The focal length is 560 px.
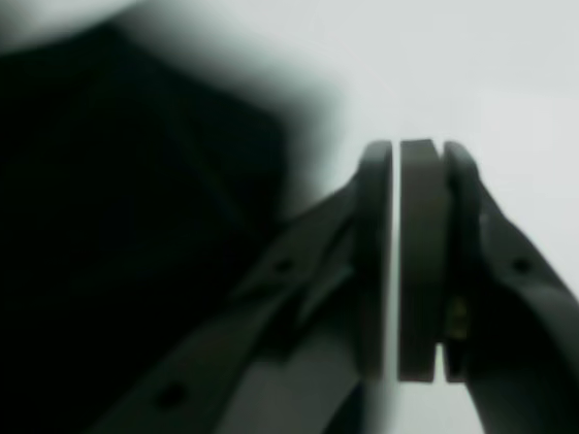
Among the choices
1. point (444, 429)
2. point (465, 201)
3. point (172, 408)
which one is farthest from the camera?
point (444, 429)

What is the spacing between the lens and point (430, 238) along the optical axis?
3.76 inches

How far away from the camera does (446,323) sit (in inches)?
3.81

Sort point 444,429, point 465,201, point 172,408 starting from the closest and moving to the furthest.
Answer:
point 172,408 → point 465,201 → point 444,429

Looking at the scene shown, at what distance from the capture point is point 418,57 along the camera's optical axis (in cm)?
16.5

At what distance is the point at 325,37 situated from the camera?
17.7 cm

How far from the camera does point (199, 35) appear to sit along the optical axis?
19.2cm

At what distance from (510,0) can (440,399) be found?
0.118 metres

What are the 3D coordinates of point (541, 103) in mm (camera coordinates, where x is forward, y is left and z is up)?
(150, -72, 33)

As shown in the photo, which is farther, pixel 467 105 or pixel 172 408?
pixel 467 105

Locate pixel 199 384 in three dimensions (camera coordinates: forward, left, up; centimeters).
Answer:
(6.7, 1.0, -1.9)

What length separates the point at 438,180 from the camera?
9.9cm

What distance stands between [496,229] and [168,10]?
14.9cm

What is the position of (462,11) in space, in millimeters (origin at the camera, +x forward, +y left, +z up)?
(162, -52, 62)

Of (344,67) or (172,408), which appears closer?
(172,408)

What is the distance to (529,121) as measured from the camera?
15.0 centimetres

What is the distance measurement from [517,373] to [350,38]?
12.6cm

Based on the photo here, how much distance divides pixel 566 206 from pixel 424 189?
0.223ft

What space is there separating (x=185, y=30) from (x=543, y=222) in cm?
13.0

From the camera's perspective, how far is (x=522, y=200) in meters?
0.148

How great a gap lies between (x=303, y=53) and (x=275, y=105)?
0.063ft

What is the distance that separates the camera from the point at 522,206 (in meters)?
0.148
